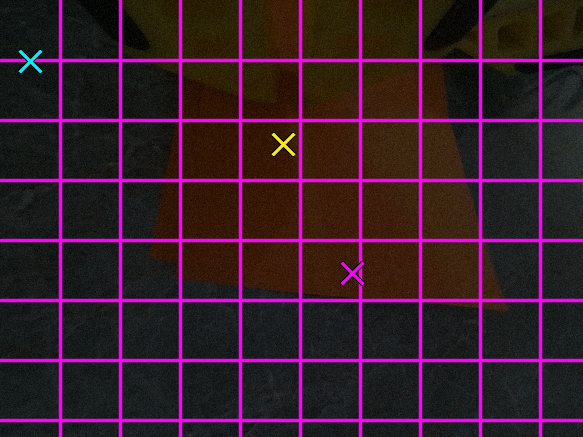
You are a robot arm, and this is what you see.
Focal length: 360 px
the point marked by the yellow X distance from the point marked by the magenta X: 3.7 cm
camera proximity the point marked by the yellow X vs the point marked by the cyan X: the point marked by the cyan X
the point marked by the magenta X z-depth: 9.2 cm
